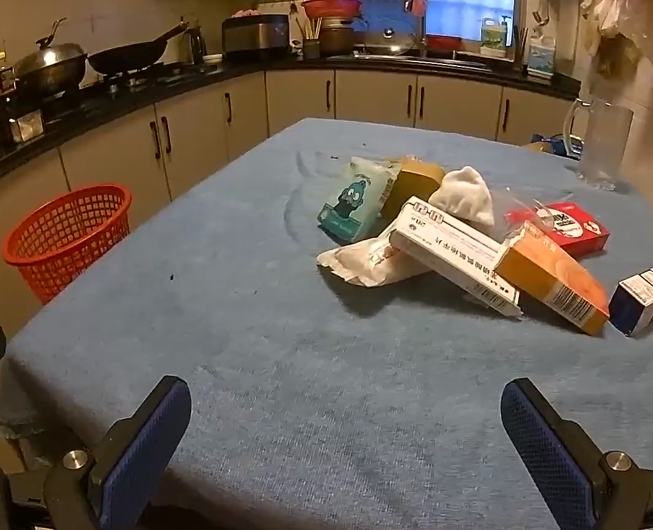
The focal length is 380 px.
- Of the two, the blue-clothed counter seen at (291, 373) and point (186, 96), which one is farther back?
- That would be point (186, 96).
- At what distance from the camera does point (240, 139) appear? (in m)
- The camera is 1.578 metres from point (240, 139).
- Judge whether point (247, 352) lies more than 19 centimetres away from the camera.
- Yep.
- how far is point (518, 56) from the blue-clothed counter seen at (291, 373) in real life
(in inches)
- Somewhere around 81.0 inches.
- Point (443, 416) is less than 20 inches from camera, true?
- Yep.
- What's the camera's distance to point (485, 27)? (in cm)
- 161.5 centimetres.
